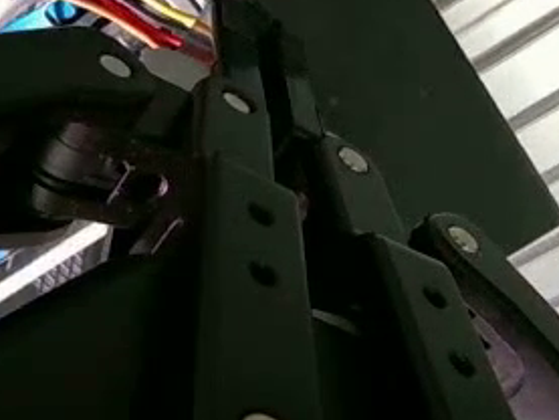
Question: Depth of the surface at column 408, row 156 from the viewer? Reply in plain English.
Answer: Close to 20.2 centimetres.

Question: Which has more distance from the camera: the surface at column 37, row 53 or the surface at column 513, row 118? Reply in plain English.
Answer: The farther one is the surface at column 513, row 118.

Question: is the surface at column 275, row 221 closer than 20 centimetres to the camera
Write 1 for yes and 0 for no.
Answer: 1

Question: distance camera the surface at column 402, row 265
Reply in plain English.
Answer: The surface at column 402, row 265 sits about 10.1 centimetres away.

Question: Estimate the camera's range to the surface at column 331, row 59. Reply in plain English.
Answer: About 18.4 centimetres from the camera.

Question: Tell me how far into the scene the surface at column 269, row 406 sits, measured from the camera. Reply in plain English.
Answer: About 7.1 centimetres.

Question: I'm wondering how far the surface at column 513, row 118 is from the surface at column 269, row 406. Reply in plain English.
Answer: They're about 36.3 centimetres apart.

